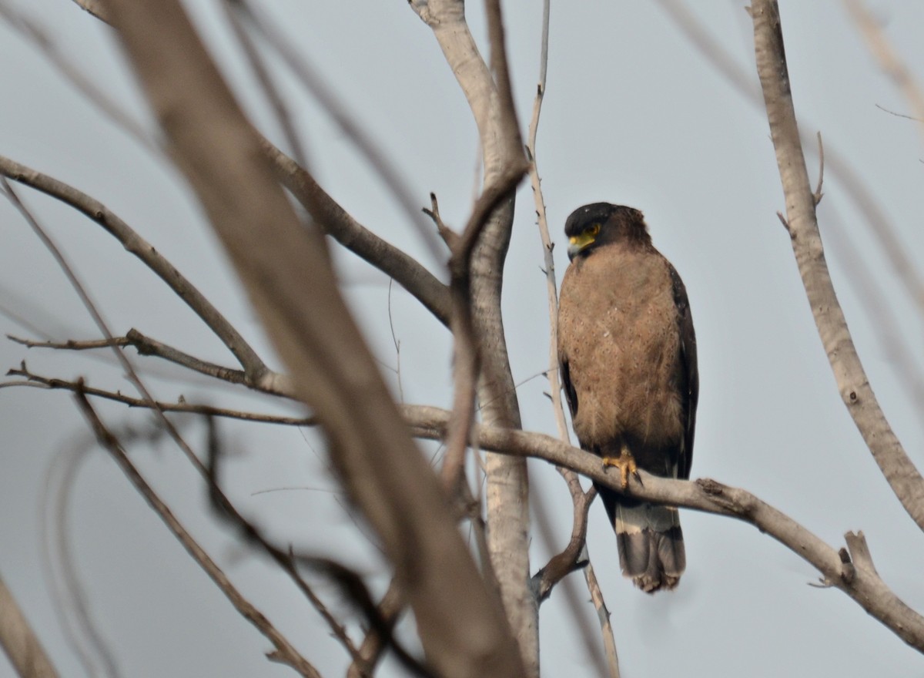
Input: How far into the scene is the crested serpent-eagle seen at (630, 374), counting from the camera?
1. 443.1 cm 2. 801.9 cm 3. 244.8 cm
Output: 3. 244.8 cm
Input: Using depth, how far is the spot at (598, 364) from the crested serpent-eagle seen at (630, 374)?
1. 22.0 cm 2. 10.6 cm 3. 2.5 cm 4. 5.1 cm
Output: 4. 5.1 cm
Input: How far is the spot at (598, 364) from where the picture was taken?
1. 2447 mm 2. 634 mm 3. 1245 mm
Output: 1. 2447 mm
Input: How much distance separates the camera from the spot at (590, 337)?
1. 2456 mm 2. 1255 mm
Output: 1. 2456 mm
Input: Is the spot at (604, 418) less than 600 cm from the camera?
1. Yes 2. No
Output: 1. Yes
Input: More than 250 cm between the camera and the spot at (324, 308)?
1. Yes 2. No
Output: 2. No
